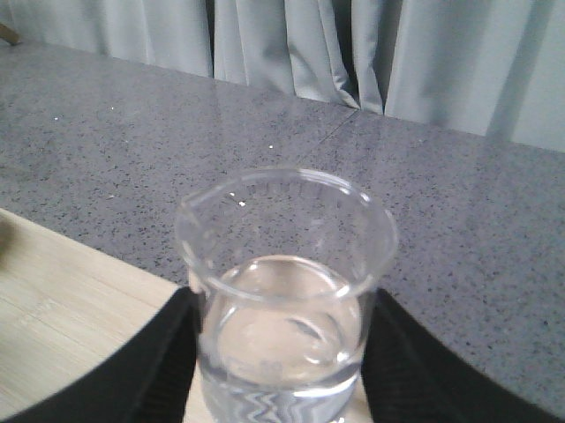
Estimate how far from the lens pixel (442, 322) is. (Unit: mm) Somewhere near 230 mm.
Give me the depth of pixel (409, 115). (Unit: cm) Approximately 46.5 cm.
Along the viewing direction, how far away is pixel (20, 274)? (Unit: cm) Maybe 22.1 cm.
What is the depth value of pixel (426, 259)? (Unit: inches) Pixel (426, 259) sits about 10.8 in away.
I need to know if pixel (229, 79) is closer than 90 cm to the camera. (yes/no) Yes.
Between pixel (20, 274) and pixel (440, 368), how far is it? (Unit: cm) ~21.7 cm
